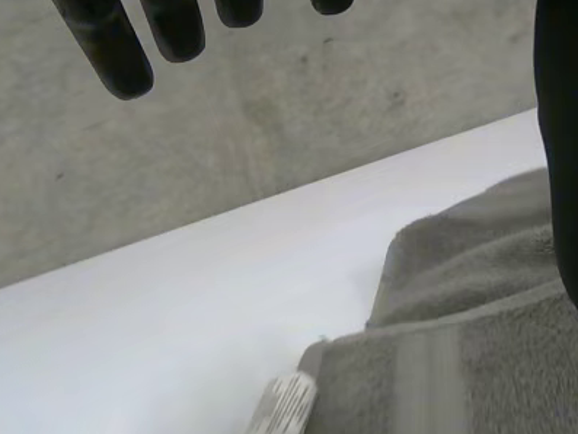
How far off is pixel <256, 353> from whoever took this picture? Reply in plain English.
I'd say 0.438 m.
How far off is pixel <203, 392> from whoever took this picture? Reply in plain English.
I'd say 0.407 m.
How far off is pixel <44, 421> from whoever took this picture? Reply in plain English.
I'd say 0.415 m.
How far off is pixel <337, 321> from whoever took this picture? Reply in plain English.
I'd say 0.459 m.
